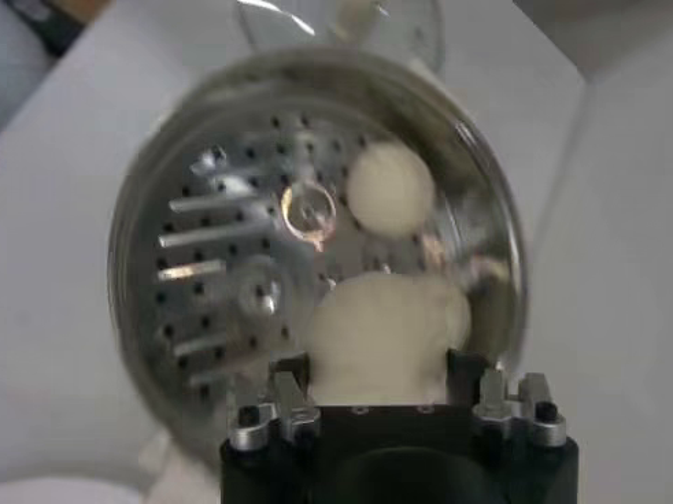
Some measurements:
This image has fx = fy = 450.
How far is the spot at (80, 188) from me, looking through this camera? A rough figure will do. 432 mm.
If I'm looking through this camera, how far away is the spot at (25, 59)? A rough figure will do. 868 mm.
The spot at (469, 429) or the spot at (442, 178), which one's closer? The spot at (469, 429).
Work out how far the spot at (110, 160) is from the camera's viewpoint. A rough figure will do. 446 mm.
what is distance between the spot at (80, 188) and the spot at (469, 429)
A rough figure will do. 418 mm.
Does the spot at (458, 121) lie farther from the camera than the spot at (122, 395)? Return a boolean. False
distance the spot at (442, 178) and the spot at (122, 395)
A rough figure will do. 352 mm.
